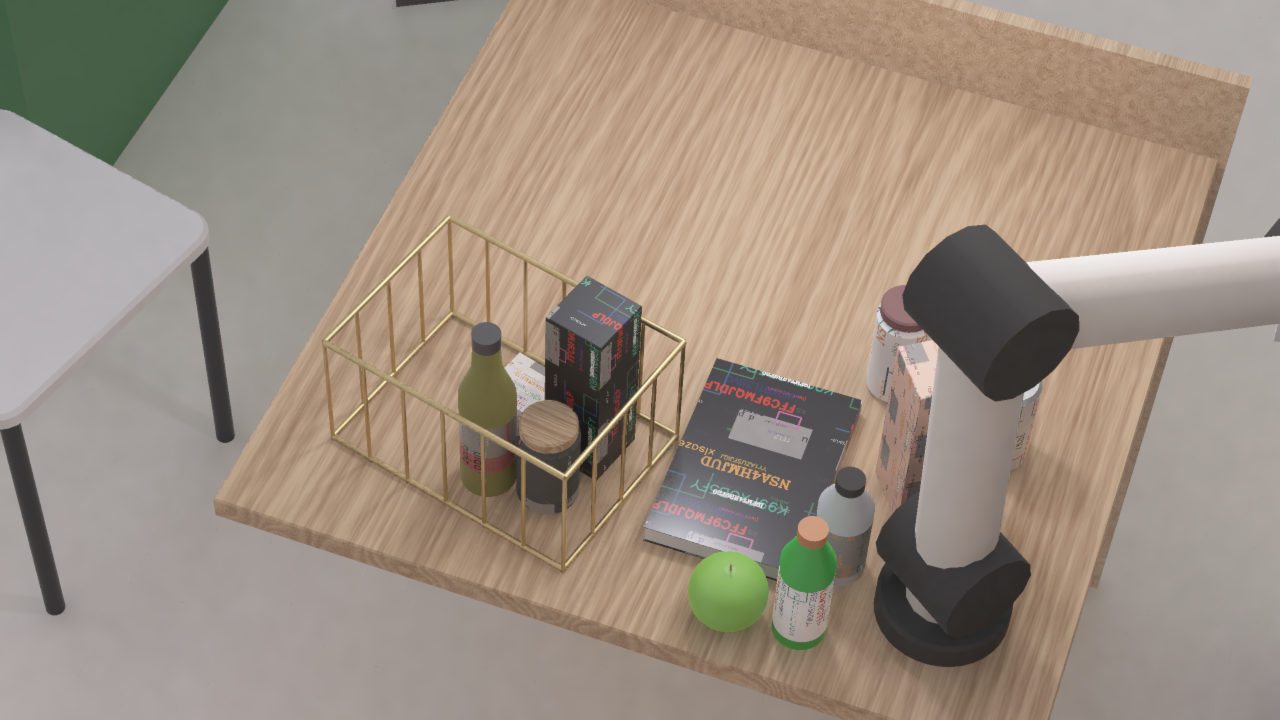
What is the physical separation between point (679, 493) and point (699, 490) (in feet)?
0.070

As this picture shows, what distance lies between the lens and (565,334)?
8.350ft

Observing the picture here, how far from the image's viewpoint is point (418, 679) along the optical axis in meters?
3.576

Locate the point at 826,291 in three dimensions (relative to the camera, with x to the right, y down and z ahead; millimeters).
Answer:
(211, -78, 2875)

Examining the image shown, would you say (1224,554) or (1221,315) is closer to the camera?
(1221,315)

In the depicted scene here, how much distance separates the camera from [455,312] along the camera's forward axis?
282.5 centimetres

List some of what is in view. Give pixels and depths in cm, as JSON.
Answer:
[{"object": "jar", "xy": [552, 446], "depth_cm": 257.1}, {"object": "bottle", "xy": [804, 586], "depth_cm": 247.9}]

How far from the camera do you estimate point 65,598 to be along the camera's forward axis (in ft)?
11.948

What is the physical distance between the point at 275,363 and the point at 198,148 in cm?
49.0

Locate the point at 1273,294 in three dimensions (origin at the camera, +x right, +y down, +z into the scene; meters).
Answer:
(0.575, -0.059, 2.304)

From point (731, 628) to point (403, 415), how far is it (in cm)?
39.8

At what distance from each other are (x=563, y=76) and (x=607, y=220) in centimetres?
24.3

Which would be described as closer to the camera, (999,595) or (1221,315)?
(1221,315)

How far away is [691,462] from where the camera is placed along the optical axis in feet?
8.801

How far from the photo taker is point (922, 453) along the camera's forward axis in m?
2.582

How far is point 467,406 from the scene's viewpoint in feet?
8.433

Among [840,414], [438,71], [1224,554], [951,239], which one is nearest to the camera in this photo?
[951,239]

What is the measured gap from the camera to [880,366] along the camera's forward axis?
2733 millimetres
